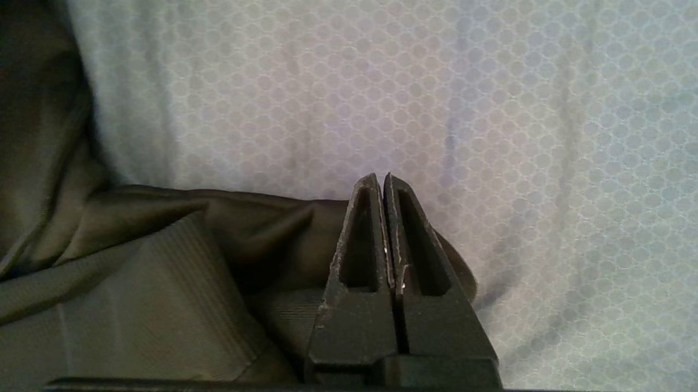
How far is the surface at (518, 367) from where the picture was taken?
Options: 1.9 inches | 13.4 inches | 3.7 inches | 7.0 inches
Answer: 7.0 inches
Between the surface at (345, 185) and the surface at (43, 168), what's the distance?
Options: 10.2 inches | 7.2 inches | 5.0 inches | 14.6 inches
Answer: 5.0 inches
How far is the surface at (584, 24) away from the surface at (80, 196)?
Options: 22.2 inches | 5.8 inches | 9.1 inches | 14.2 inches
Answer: 9.1 inches
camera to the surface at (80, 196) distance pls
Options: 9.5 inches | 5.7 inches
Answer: 5.7 inches
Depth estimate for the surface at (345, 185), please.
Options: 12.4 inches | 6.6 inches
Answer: 6.6 inches
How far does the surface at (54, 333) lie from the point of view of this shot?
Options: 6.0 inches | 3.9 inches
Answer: 6.0 inches
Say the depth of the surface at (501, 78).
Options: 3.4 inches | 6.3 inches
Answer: 6.3 inches
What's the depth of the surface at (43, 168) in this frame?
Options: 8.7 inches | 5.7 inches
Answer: 5.7 inches
